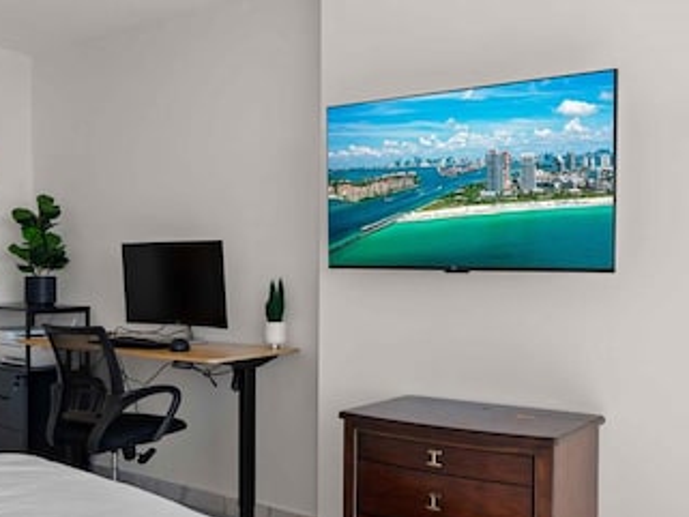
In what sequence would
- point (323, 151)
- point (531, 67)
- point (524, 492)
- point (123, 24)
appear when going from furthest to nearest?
point (123, 24)
point (323, 151)
point (531, 67)
point (524, 492)

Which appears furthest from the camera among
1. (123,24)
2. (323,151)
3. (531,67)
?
(123,24)

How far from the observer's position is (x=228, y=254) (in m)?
4.05

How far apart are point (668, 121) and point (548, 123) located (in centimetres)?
38

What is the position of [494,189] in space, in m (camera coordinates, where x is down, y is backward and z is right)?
(-0.24, -2.94, 0.53)

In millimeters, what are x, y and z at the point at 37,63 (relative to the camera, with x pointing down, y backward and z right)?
(-1220, -5072, -1923)

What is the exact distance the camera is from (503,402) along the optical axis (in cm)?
301

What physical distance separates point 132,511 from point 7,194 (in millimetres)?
3726

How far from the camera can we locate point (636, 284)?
109 inches

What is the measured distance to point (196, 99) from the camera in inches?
167

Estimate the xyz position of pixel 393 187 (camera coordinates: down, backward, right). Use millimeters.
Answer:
(-273, -3185, 189)

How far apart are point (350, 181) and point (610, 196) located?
3.42 feet

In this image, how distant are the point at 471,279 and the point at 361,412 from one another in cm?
69

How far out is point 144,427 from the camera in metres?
3.56

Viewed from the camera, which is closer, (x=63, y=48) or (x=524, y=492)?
(x=524, y=492)

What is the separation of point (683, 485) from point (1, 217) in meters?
4.04

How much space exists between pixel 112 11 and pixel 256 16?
32.6 inches

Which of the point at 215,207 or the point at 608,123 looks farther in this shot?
the point at 215,207

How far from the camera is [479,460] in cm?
252

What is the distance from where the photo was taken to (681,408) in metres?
2.67

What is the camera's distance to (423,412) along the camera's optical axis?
2.83 meters

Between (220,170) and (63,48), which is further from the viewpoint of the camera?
(63,48)

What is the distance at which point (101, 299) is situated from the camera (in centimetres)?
468
